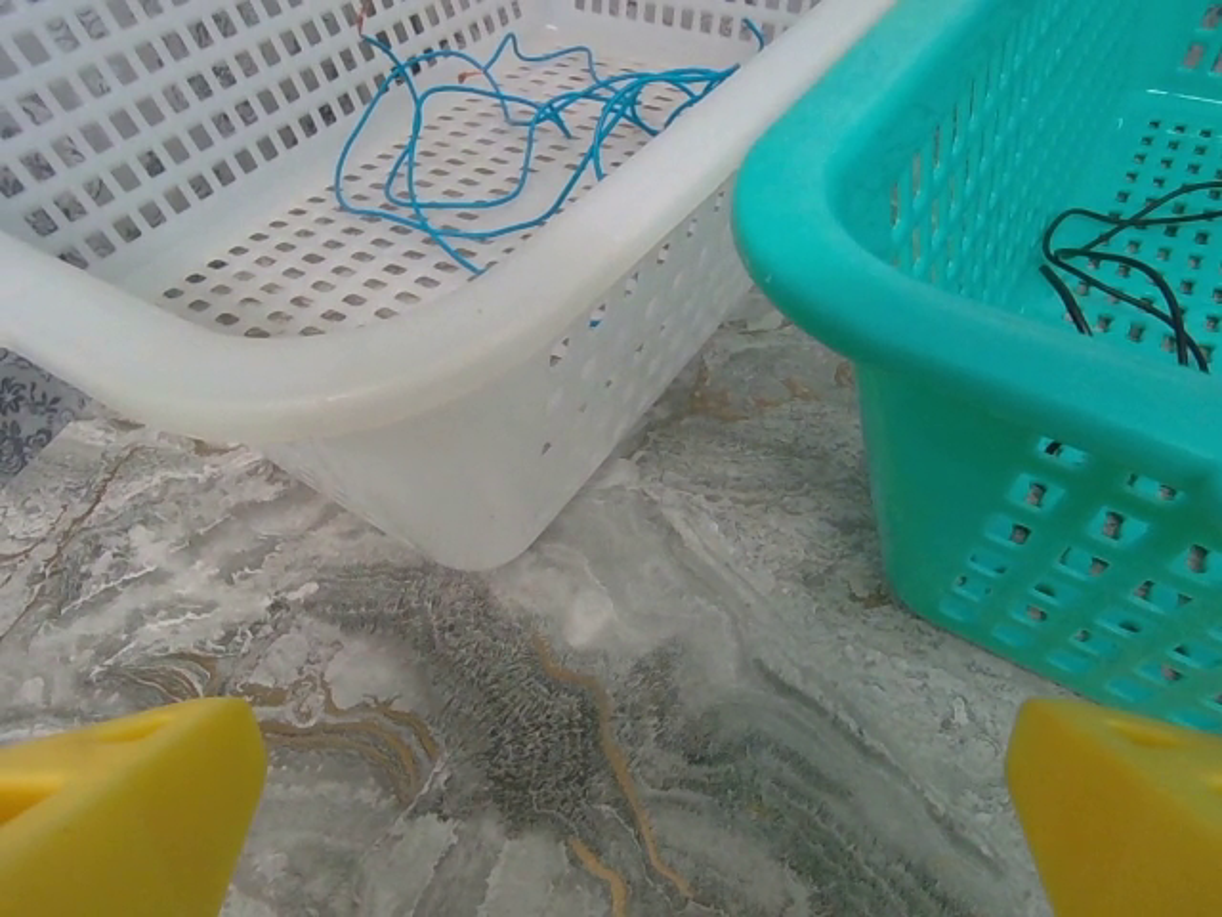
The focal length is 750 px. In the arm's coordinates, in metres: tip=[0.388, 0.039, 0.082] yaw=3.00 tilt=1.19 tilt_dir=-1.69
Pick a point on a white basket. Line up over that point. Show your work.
White basket: at (384, 363)
Spot straight below the gripper: (647, 876)
Gap right in the image ~ -0.025 m
Gap up in the image ~ 0.026 m
Image right, in the arm's axes = (cos(yaw), sin(yaw)) = (cos(3.00), sin(3.00)) = (-0.990, 0.141)
Image up, in the arm's axes = (-sin(yaw), cos(yaw)) = (-0.141, -0.990)
Move = gap right * image right + gap up * image up = -0.025 * (-0.990, 0.141) + 0.026 * (-0.141, -0.990) = (0.021, -0.029) m
Goal = tip + move = (0.388, 0.039) + (0.021, -0.029) = (0.409, 0.010) m
Distance to move = sqrt(0.021**2 + (-0.029)**2) = 0.036 m
Lined up already (within 0.02 m)? 0.036 >= 0.02, so no
